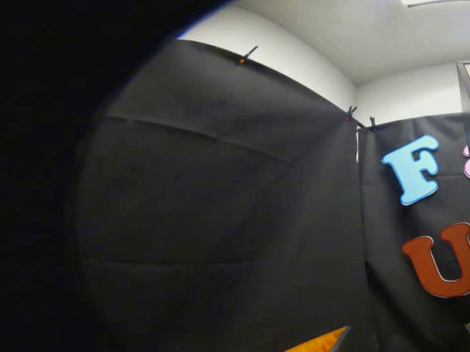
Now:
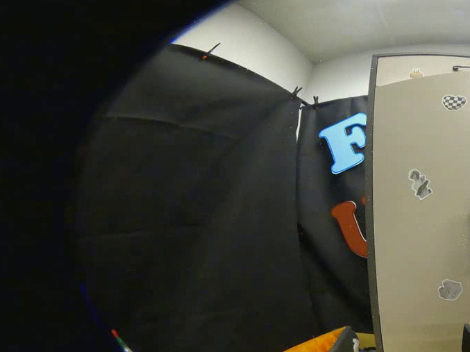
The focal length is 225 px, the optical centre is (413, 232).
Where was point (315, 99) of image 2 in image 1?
[372, 121]
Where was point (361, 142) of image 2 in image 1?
[432, 169]
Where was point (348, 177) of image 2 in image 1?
[421, 209]
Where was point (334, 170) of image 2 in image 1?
[405, 201]
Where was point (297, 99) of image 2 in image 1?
[352, 120]
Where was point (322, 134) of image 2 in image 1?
[386, 160]
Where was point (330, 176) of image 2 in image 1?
[400, 208]
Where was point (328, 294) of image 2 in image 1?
[398, 336]
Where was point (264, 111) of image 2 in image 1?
[319, 131]
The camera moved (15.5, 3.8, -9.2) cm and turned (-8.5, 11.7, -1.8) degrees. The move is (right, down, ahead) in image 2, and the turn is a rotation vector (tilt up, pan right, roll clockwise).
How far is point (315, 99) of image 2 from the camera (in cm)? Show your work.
In image 1: (372, 121)
Lens distortion: too large to triangulate
Depth: about 91.1 cm
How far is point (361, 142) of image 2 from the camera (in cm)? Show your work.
In image 1: (432, 169)
Lens distortion: too large to triangulate
Depth: about 97.1 cm
